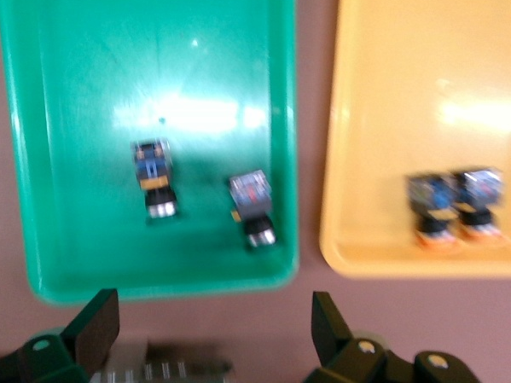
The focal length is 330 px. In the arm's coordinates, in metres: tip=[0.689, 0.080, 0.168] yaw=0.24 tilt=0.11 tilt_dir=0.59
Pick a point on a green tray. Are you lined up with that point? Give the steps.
Green tray: pixel (117, 59)
Spot straight below the gripper: (209, 225)
Offset right in the image ≈ -0.084 m
Offset up in the image ≈ 0.164 m
Image right, in the arm's axes = (cos(yaw), sin(yaw)) = (cos(0.24), sin(0.24)) = (0.971, 0.238)
Image up, in the arm's axes = (-sin(yaw), cos(yaw)) = (-0.238, 0.971)
Move = offset right × image right + offset up × image up = -0.084 × (0.971, 0.238) + 0.164 × (-0.238, 0.971) = (-0.121, 0.139) m
Target = tip + move = (0.689, 0.080) + (-0.121, 0.139) = (0.568, 0.219) m
Length of the move = √((-0.121)² + 0.139²) = 0.184 m
Lined up (within 0.02 m)? 0.184 ≥ 0.02, so no
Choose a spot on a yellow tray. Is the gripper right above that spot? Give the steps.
Yellow tray: pixel (420, 105)
Spot straight below the gripper: (209, 225)
Offset right in the image ≈ 0.223 m
Offset up in the image ≈ 0.121 m
Image right, in the arm's axes = (cos(yaw), sin(yaw)) = (cos(0.24), sin(0.24)) = (0.971, 0.238)
Image up, in the arm's axes = (-sin(yaw), cos(yaw)) = (-0.238, 0.971)
Move = offset right × image right + offset up × image up = 0.223 × (0.971, 0.238) + 0.121 × (-0.238, 0.971) = (0.188, 0.171) m
Target = tip + move = (0.689, 0.080) + (0.188, 0.171) = (0.877, 0.251) m
Length of the move = √(0.188² + 0.171²) = 0.254 m
Lined up (within 0.02 m)? 0.254 ≥ 0.02, so no
